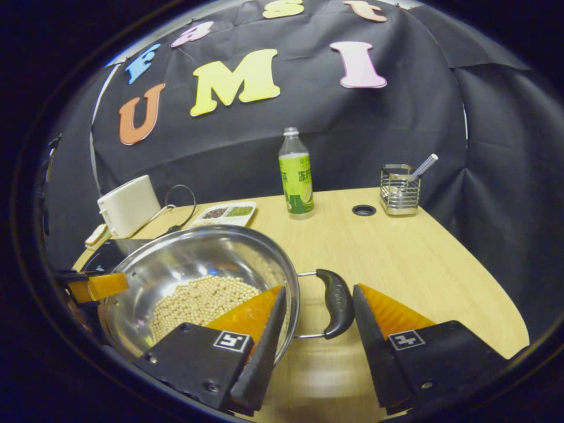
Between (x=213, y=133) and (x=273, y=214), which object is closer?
(x=273, y=214)

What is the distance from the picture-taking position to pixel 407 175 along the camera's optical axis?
0.296m

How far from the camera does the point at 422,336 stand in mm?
49

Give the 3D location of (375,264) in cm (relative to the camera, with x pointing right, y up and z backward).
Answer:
(13.1, -8.7, -23.4)

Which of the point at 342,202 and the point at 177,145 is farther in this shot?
the point at 177,145

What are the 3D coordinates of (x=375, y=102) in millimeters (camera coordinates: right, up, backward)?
(295, 431, -485)

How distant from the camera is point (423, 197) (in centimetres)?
58.2

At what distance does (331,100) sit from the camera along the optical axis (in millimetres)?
513

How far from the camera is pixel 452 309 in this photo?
11.9 cm

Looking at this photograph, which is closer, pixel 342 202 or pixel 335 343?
pixel 335 343

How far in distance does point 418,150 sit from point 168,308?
833 millimetres

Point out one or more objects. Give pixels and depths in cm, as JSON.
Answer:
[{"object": "pot", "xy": [196, 258], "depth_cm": 25.6}]

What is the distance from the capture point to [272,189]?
0.673 m

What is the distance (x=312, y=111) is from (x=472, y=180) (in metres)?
0.691

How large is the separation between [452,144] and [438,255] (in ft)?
2.015

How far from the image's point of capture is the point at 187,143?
0.632 m

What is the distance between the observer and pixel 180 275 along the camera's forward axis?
0.804ft

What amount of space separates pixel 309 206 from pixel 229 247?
0.702ft
